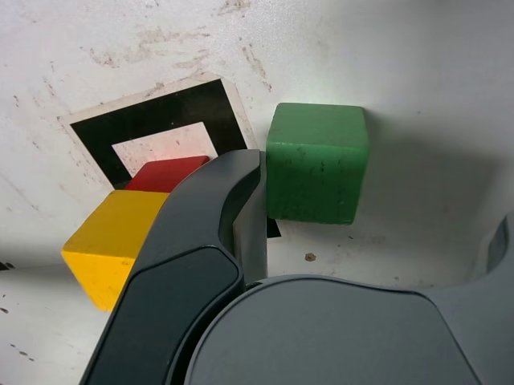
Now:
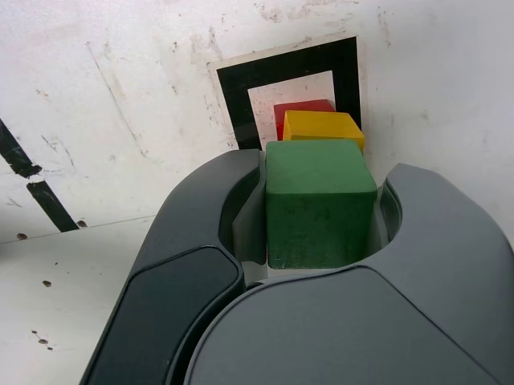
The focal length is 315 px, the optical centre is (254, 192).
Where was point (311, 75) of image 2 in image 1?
[179, 128]
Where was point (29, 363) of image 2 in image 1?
[17, 370]
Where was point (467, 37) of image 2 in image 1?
[385, 73]
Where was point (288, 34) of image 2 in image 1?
[134, 81]
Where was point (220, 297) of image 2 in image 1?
on the gripper
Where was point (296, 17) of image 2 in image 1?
[136, 59]
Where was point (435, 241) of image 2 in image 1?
out of view
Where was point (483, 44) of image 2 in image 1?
[413, 82]
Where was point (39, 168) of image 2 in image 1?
out of view
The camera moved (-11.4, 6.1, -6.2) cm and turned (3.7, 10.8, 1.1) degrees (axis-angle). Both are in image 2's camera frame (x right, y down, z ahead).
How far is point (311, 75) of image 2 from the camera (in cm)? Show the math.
In image 1: (179, 128)
Lens distortion: small
With the camera's turn undone = (179, 128) rotated by (-3.7, -10.8, -1.1) degrees = (113, 148)
Disparity in x = 113 - 311 = -198 px
Pixels from centre = 113 - 254 = -141 px
Depth = (focal length * move right - pixels from centre * move ahead) / disparity = (315 * (-11.4) - (-141) * (-6.2)) / (-198) = (-3591 - 874.2) / (-198) = -4465.2 / (-198) = 22.6 cm
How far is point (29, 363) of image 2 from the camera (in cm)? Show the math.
In image 1: (17, 370)
Lens distortion: small
With the camera's turn undone = (17, 370) rotated by (-3.7, -10.8, -1.1) degrees = (-103, 443)
Disparity in x = -103 - 29 = -132 px
Pixels from centre = -103 - 254 = -357 px
Depth = (focal length * move right - pixels from centre * move ahead) / disparity = (315 * (-11.4) - (-357) * (-6.2)) / (-132) = (-3591 - 2213.4) / (-132) = -5804.4 / (-132) = 44.0 cm
